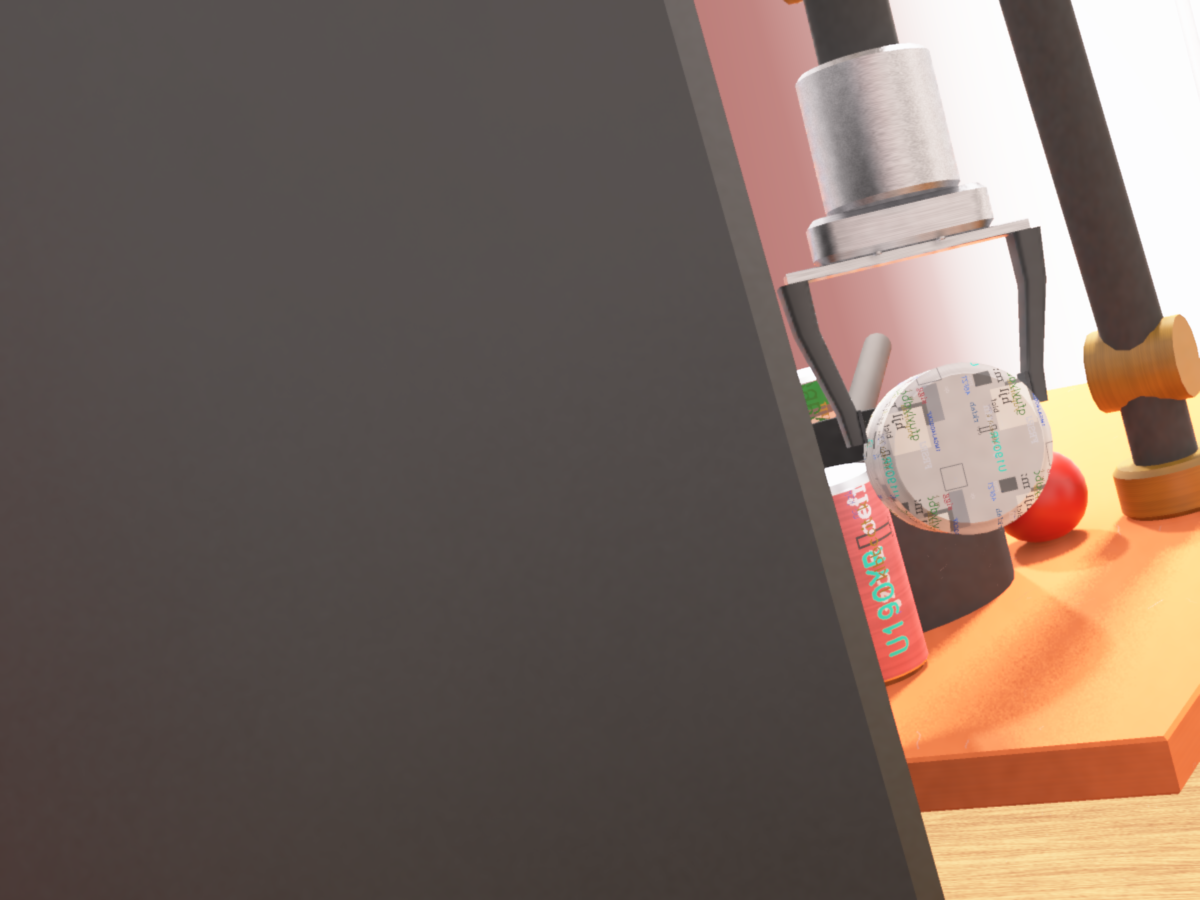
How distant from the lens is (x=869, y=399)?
144.9 cm

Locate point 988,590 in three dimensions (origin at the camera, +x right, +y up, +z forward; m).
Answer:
(0.245, -0.089, 1.272)

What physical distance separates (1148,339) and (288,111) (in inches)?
30.13

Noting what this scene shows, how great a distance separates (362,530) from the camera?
2.535 feet

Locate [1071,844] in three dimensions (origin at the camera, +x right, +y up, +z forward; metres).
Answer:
(0.769, -0.643, 3.288)

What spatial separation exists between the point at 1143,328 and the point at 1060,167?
12.1 cm

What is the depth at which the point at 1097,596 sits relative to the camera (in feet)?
3.991

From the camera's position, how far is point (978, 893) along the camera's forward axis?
3.204 m

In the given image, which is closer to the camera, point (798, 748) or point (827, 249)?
point (798, 748)

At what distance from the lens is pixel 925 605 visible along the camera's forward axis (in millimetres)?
1247

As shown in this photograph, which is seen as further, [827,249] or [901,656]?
[901,656]

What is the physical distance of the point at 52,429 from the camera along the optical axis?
84.3cm

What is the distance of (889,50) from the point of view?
103.7cm

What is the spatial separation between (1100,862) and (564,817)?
260.5 cm

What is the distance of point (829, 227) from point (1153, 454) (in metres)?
0.408

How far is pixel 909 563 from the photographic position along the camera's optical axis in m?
1.241

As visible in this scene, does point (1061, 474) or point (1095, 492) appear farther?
point (1095, 492)
